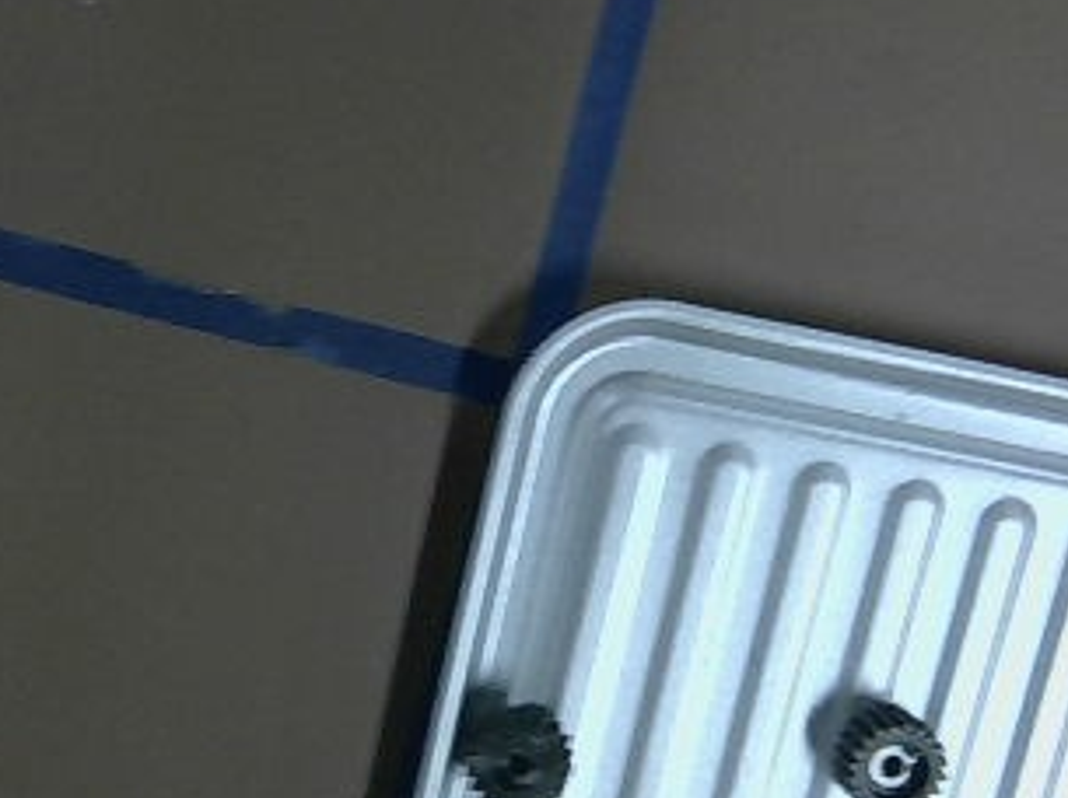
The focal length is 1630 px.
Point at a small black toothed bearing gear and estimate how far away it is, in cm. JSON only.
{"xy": [887, 750], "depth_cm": 33.9}
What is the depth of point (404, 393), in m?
0.33
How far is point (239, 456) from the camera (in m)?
0.33
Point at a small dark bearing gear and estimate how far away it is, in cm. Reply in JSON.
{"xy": [512, 747], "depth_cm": 33.2}
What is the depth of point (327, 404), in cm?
33.2
